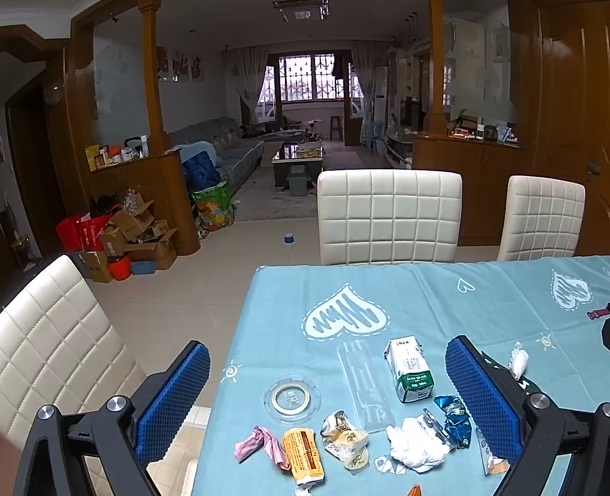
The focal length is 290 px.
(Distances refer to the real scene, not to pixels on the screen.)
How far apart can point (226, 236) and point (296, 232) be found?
625mm

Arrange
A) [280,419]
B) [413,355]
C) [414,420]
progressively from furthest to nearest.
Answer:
1. [413,355]
2. [280,419]
3. [414,420]

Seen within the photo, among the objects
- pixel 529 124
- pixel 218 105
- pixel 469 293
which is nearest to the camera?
pixel 469 293

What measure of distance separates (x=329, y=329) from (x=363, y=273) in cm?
19.4

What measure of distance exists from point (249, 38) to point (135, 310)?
4.86 meters

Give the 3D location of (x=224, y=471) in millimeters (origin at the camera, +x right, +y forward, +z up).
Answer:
(-114, 297, -294)

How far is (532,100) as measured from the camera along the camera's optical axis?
144.9cm

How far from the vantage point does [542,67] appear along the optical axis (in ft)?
4.03

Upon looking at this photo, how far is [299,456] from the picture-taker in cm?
29.8

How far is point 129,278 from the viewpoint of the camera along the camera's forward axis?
2072 mm

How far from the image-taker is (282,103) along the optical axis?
508.5cm

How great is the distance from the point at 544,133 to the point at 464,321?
1.89m

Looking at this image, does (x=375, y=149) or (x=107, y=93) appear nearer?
(x=107, y=93)

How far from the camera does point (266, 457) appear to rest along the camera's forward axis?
1.043 ft

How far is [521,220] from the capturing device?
2.395 feet

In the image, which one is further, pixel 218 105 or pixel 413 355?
pixel 218 105

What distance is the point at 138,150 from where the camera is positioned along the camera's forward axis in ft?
6.52

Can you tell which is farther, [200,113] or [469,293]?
[200,113]

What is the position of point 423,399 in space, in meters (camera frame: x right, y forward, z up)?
(0.174, 0.372, -0.227)

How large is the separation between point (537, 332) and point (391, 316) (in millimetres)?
317

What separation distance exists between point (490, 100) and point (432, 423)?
2420mm

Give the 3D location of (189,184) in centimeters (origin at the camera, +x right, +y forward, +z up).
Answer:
(-108.2, 255.6, 58.9)

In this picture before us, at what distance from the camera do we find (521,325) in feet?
1.51
